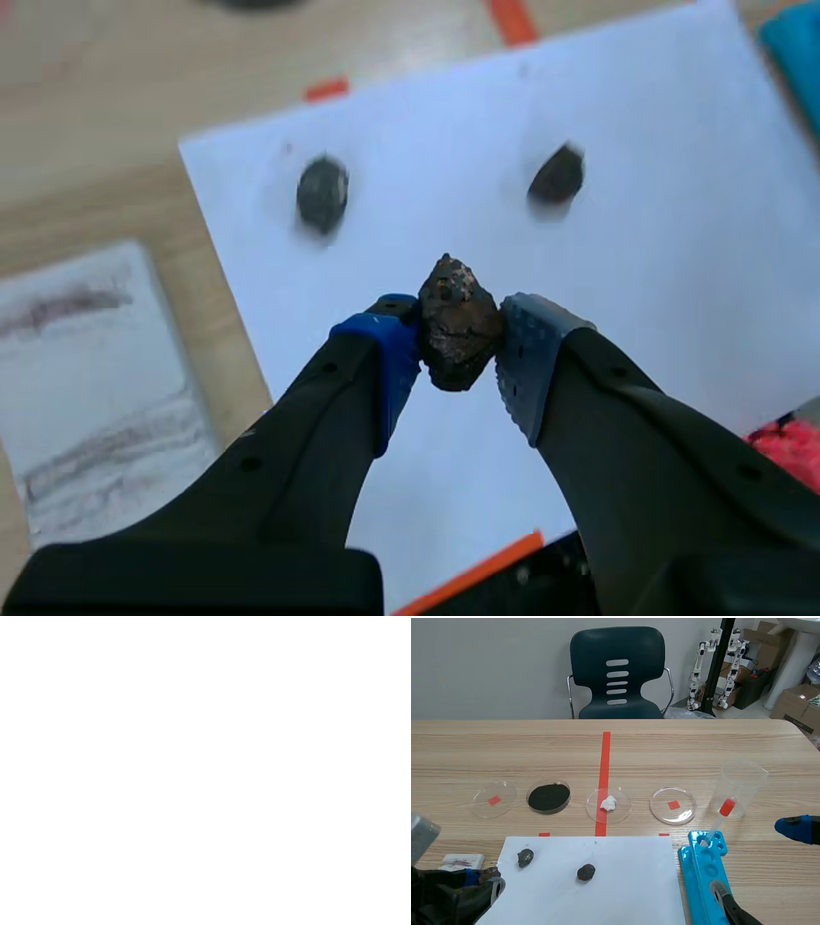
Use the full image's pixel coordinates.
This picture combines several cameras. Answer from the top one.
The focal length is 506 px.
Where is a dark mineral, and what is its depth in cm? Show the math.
Position in the image: (457, 322)
Opposite edges: (421, 323), (504, 321)
Size in pixels = sqrt((504 - 421)^2 + (323 - 321)^2) = 83 px
Real size: about 2.3 cm
Distance from the camera = focal length * real size / size in pixels = 506 * 2.3 / 83 = 14.0 cm
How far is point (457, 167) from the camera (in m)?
0.222
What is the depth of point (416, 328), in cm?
13.8
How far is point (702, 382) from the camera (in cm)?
22.4
